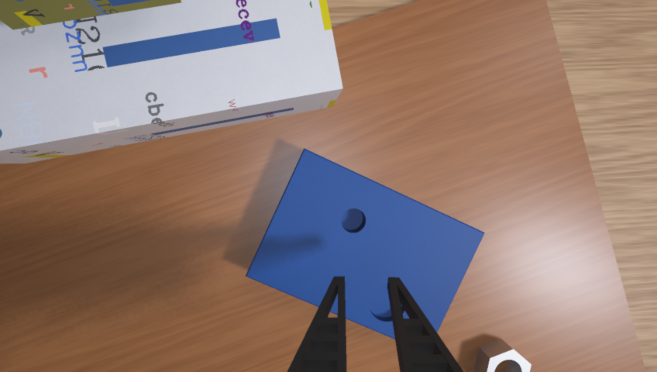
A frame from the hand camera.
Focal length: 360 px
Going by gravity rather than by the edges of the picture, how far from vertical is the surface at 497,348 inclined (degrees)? 0 deg.
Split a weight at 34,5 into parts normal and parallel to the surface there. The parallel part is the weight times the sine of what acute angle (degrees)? 75 deg.
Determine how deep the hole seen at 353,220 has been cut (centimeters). 0.7 cm.
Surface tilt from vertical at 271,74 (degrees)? 90 deg.
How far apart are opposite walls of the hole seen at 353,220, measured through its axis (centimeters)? 1.0 cm.
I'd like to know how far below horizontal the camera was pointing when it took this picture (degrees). 84 deg.
